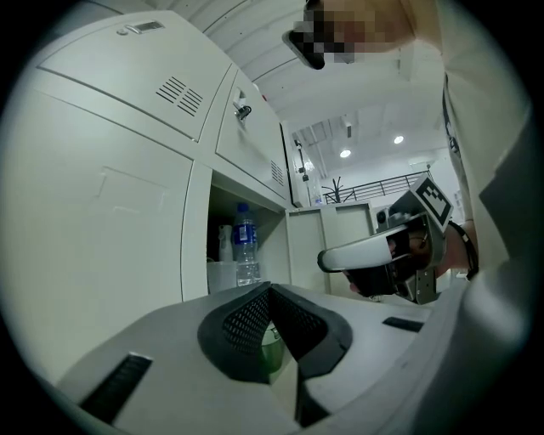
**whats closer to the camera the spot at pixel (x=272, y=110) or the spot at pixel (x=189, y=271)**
the spot at pixel (x=189, y=271)

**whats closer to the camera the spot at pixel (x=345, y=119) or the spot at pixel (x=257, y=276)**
the spot at pixel (x=257, y=276)

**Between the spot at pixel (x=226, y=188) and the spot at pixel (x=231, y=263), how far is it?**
6.1 in

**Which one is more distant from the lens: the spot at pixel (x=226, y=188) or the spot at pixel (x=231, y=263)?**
the spot at pixel (x=231, y=263)

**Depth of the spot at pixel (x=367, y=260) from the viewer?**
3.8 in

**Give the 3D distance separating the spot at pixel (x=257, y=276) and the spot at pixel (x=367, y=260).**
11.0 in

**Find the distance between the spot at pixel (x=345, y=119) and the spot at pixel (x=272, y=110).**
168.5 in

